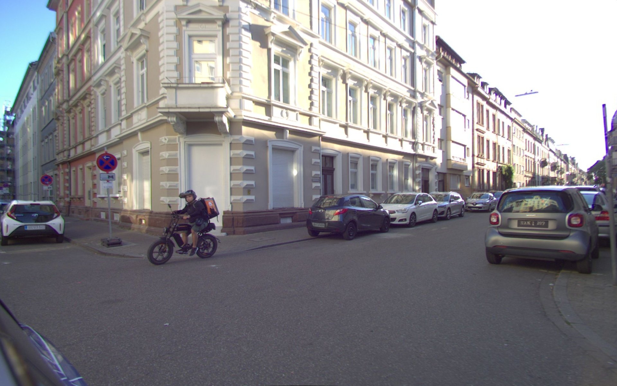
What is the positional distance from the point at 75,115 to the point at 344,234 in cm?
2281

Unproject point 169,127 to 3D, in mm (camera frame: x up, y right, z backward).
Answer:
(2274, -4891, -11668)

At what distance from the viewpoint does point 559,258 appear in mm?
5557

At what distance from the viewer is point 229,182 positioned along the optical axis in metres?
11.7

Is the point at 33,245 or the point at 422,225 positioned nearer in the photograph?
the point at 33,245

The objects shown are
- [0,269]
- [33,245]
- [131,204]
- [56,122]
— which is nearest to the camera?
[0,269]

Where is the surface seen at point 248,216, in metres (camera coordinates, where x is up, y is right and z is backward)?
(-0.88, -2.02, -11.72)

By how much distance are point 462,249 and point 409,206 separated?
5.80 metres

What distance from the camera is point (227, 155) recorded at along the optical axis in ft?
38.4

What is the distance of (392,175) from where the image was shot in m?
20.8

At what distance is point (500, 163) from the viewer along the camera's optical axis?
4086 centimetres

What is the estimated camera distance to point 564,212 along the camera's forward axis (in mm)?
5642

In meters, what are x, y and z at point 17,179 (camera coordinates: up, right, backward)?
(2.02, -46.45, -52.11)

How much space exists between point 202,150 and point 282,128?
3306mm

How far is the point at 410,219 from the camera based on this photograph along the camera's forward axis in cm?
1355

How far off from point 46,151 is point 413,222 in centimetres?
3640

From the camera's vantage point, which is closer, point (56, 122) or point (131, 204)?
point (131, 204)

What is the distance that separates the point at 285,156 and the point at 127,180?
24.4 ft

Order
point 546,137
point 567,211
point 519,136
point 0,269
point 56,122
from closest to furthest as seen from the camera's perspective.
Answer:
point 567,211
point 0,269
point 56,122
point 519,136
point 546,137

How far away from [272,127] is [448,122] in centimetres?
2034

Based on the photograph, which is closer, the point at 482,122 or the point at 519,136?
the point at 482,122

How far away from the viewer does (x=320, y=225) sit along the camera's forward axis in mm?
10395

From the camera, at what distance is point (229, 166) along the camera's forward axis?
1164 cm
